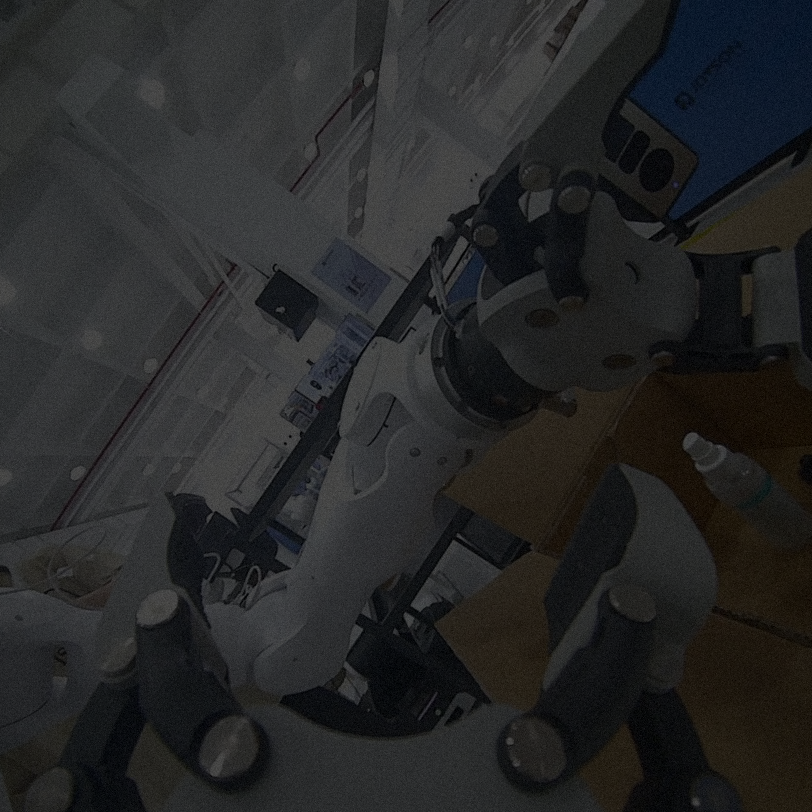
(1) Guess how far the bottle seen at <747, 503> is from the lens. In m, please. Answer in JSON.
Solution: {"result_m": 0.31}
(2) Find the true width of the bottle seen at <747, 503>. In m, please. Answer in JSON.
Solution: {"result_m": 0.04}
